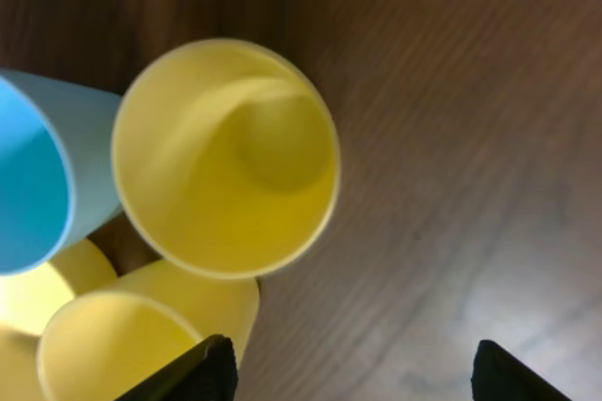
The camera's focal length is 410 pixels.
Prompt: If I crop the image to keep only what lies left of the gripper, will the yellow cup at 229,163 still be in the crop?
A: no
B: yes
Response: B: yes

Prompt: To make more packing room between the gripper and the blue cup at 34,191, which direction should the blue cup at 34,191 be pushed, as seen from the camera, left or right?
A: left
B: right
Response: A: left

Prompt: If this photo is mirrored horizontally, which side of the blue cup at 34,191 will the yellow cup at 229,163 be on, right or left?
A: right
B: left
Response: B: left

